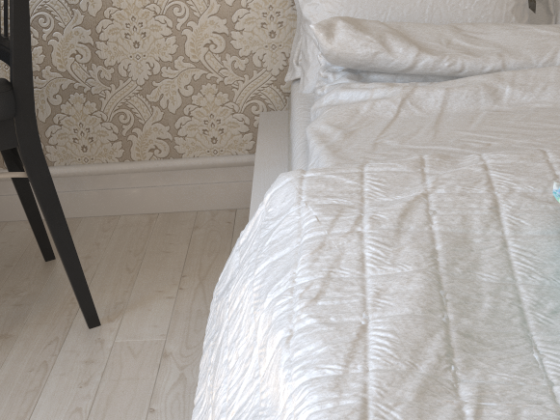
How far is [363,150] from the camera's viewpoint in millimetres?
1428

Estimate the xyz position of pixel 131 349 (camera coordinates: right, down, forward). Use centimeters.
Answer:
(-31, 29, 181)

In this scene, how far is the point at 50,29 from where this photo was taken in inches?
88.1

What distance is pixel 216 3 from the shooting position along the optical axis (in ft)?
7.23

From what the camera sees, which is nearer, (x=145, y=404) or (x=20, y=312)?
(x=145, y=404)

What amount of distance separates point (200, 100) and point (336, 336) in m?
1.54

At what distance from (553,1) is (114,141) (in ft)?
3.96

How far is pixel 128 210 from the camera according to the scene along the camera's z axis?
8.00ft

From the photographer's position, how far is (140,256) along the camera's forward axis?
7.22 ft

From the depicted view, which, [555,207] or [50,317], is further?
[50,317]

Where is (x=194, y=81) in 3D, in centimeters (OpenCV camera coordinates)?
(-23, -35, 229)

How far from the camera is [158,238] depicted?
7.51 ft

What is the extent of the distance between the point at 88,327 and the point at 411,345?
120cm

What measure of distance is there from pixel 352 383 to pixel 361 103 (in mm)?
868

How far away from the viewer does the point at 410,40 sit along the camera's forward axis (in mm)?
1734

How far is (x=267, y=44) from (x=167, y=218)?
0.57m

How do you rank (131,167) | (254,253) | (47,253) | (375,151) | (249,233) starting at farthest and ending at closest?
(131,167) > (47,253) > (375,151) > (249,233) > (254,253)

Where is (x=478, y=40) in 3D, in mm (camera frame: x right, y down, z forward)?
(408, -349, 1751)

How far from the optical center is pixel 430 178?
45.0 inches

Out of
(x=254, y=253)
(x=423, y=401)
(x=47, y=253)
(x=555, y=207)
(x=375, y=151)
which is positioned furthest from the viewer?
(x=47, y=253)

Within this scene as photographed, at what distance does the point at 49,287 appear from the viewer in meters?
2.08

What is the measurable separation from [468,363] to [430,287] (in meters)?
0.11

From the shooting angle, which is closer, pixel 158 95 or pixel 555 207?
pixel 555 207
